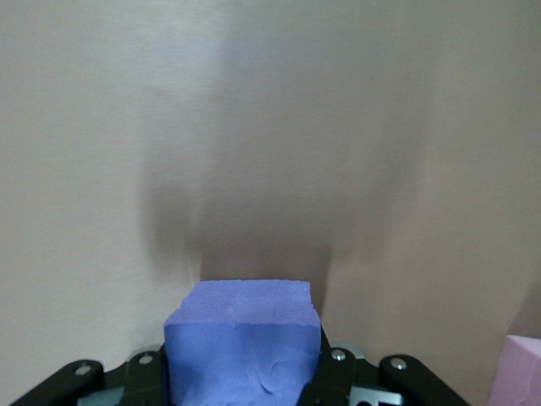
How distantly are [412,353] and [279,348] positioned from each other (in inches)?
4.99

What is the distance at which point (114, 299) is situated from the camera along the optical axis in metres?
0.168

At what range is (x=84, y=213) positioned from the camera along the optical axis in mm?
160

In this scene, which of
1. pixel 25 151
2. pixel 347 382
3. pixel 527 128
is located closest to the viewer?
pixel 347 382

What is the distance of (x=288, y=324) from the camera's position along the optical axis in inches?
4.21

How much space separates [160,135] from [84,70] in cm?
4.5

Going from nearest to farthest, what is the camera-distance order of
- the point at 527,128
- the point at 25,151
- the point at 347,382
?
1. the point at 347,382
2. the point at 25,151
3. the point at 527,128

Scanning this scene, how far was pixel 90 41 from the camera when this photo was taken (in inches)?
5.91

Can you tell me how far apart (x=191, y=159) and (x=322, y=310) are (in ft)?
0.357

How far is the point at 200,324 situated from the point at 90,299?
0.091 meters

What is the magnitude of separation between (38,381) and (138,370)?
10.6 centimetres

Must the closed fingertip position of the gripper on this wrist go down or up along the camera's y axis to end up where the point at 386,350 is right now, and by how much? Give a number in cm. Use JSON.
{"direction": "down", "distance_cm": 2.6}

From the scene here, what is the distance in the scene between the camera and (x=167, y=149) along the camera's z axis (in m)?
0.161

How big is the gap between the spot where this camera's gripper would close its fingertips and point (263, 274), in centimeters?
2.6

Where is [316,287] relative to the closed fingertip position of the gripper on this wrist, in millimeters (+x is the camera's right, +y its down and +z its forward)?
(35, -14, 17)

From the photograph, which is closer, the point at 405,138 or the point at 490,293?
the point at 405,138

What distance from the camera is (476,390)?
0.205 meters

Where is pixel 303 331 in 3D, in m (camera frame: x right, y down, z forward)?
(0.010, 0.042, 0.108)

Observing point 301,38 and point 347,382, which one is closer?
point 347,382

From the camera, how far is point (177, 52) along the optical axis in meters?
0.155

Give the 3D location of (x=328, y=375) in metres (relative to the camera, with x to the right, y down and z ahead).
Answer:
(0.017, 0.053, 0.101)

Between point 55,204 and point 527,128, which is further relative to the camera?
point 527,128

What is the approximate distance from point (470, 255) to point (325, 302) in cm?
9.0

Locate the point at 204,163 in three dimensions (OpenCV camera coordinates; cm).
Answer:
(-3.4, -2.0, 16.4)

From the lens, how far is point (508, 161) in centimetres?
18.5

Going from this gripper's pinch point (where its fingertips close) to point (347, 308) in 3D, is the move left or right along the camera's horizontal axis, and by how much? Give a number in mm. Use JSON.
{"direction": "right", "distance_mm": 53}

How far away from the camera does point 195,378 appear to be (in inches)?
4.29
